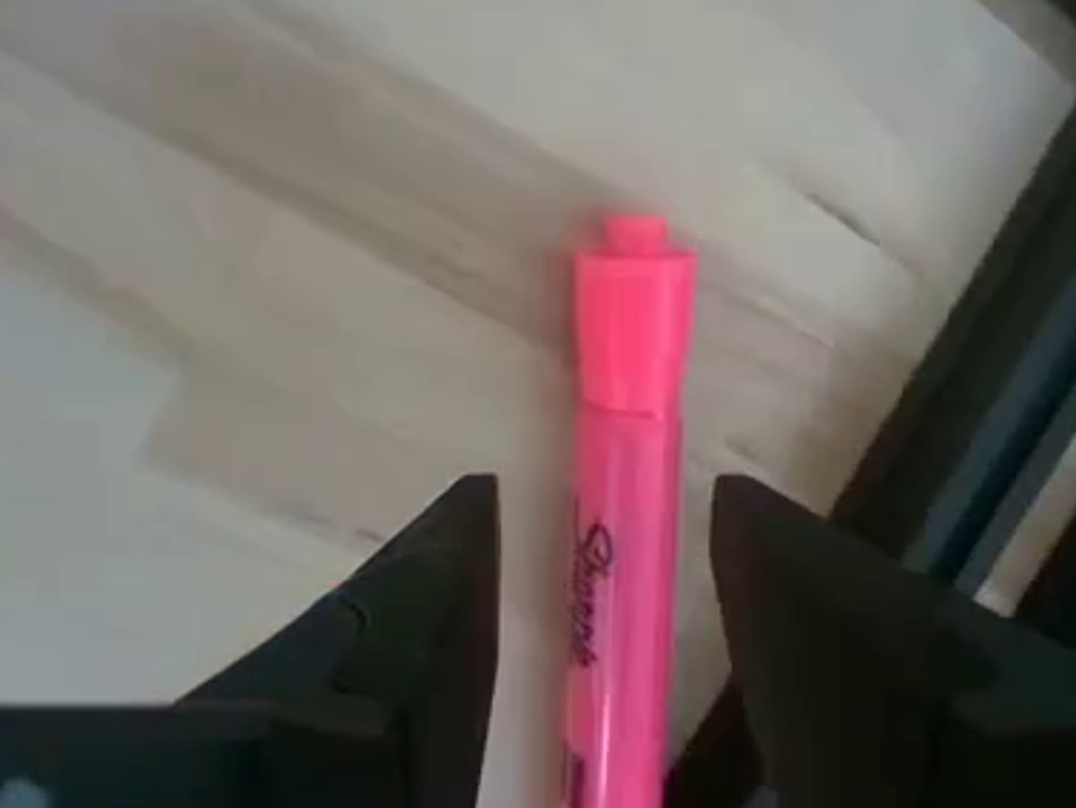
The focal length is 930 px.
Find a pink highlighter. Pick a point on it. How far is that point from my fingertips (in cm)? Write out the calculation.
Where the fingertips would meet: pixel (608, 502), depth ≈ 10.9 cm
Pink highlighter: pixel (633, 274), depth ≈ 14.2 cm
Ahead = object depth - fingertip depth = 14.2 - 10.9 = 3.3 cm
Right of the fingertips ≈ 0.7 cm
Down from the fingertips ≈ -2.9 cm
Total distance = sqrt(ahead^2 + right^2 + down^2) = sqrt(3.3^2 + 0.7^2 + (-2.9)^2) = 4.4 cm
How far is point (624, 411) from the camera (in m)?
0.144
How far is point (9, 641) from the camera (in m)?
0.138
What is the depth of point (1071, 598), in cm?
18.8
